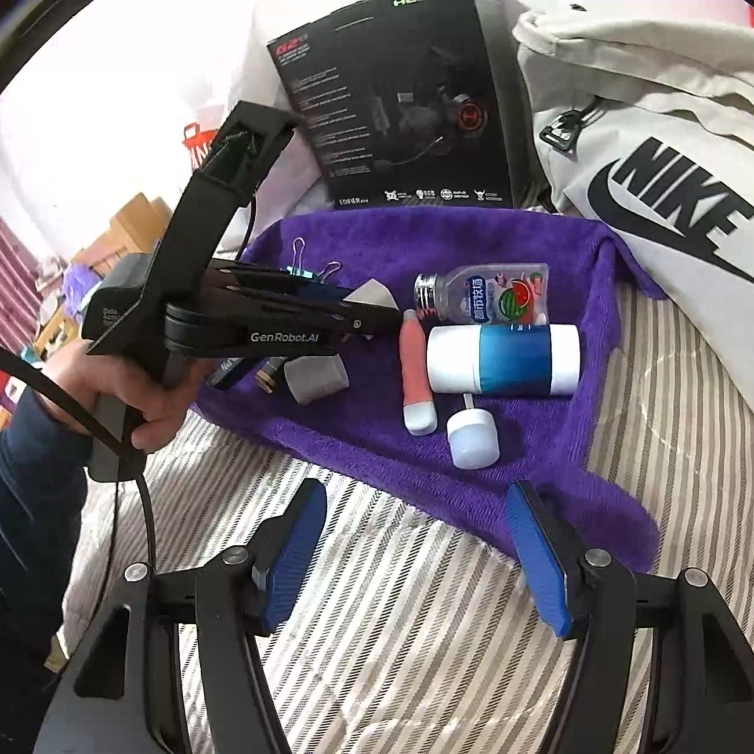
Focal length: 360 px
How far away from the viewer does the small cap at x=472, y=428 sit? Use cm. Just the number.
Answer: 15.9
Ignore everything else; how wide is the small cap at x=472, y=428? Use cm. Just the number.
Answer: 2.2
